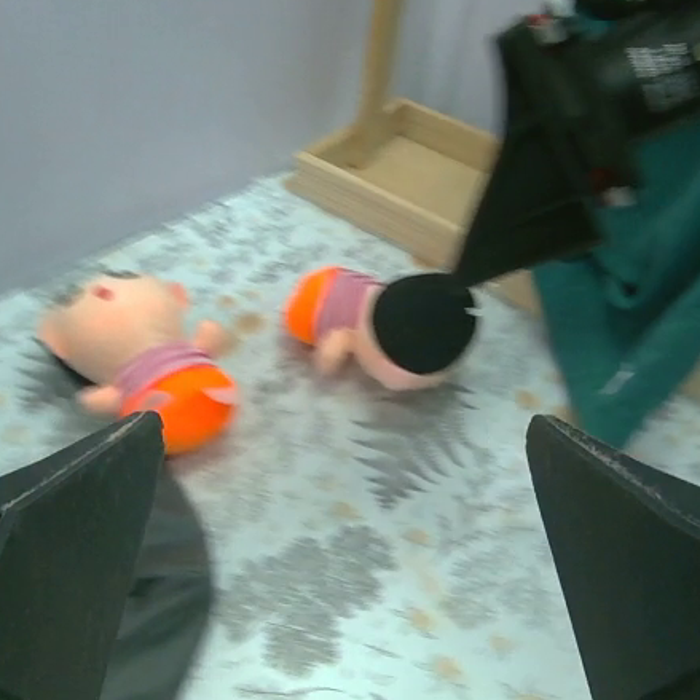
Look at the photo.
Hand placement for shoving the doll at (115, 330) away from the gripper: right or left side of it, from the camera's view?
Right
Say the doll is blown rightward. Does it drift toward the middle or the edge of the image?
The middle
